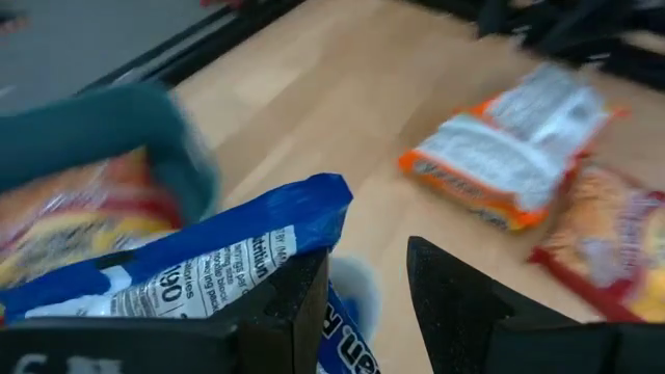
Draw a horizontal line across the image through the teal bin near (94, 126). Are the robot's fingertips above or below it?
below
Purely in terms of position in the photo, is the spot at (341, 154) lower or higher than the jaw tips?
higher
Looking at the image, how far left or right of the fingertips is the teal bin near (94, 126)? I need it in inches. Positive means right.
-7.6
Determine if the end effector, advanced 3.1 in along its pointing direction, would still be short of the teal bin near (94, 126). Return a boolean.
true
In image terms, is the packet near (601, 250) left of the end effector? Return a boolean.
false
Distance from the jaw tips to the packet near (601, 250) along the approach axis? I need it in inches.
5.3
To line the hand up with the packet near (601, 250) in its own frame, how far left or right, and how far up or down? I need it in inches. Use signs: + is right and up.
[7.8, -3.1]
